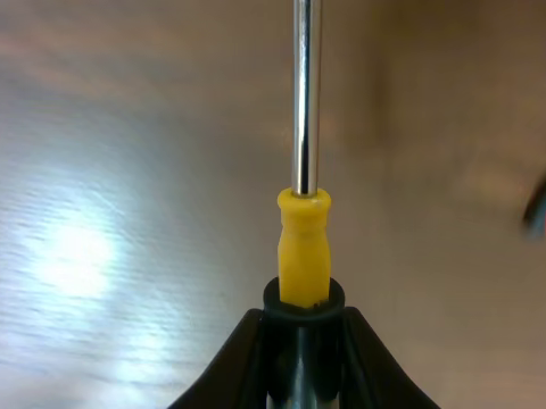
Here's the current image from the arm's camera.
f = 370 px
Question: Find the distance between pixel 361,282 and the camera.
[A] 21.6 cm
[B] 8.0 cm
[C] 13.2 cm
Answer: A

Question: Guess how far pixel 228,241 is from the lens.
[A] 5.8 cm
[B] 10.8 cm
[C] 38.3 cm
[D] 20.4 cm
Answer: D

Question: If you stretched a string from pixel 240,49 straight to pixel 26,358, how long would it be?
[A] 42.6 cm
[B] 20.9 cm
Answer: B

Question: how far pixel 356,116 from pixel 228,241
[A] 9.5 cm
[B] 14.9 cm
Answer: A

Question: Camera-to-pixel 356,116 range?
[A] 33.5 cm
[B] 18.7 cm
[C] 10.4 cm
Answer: B

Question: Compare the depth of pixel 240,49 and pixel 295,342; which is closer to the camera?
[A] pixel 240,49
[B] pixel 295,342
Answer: B

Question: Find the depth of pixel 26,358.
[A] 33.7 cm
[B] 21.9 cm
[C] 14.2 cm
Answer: B

